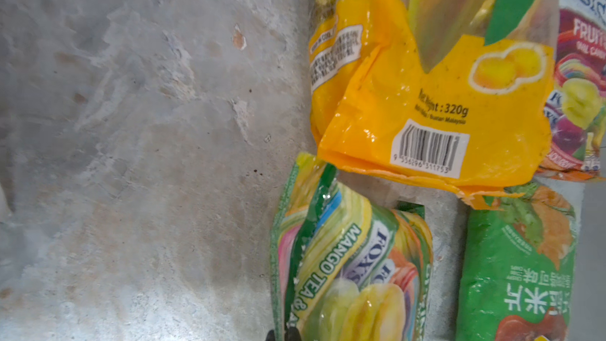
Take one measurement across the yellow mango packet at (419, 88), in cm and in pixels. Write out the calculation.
Real size ≈ 12.7 cm
Edge pixels: (311, 88), (551, 88)
Size in pixels = 551 − 311 = 240 px
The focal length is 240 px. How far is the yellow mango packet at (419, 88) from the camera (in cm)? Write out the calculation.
Distance = focal length × real size / size in pixels = 240 × 12.7 / 240 = 12.7 cm
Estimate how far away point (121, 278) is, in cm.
13.0
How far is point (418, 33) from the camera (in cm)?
11.8
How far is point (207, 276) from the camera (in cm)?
14.2
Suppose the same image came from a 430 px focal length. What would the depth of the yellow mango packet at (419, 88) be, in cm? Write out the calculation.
Distance = focal length × real size / size in pixels = 430 × 12.7 / 240 = 22.8 cm
